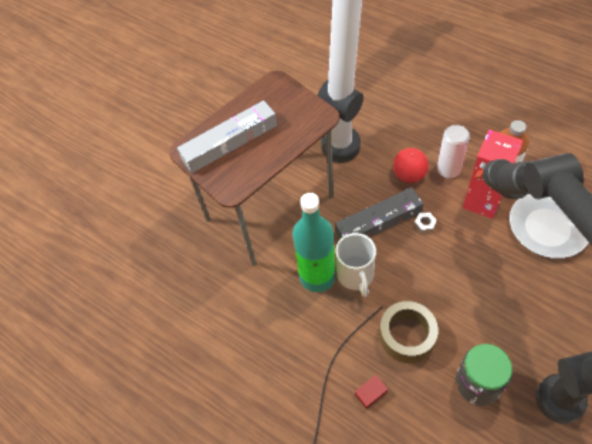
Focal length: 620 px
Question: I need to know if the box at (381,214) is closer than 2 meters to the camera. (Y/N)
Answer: Y

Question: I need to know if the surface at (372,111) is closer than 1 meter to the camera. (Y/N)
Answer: N

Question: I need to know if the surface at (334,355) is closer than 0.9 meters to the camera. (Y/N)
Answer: N

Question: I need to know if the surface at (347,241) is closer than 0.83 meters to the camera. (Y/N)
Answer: N

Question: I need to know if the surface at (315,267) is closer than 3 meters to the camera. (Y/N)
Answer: Y

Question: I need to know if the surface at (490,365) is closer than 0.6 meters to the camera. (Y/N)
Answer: N

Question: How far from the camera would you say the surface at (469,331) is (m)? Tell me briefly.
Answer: I'd say 1.24 meters.

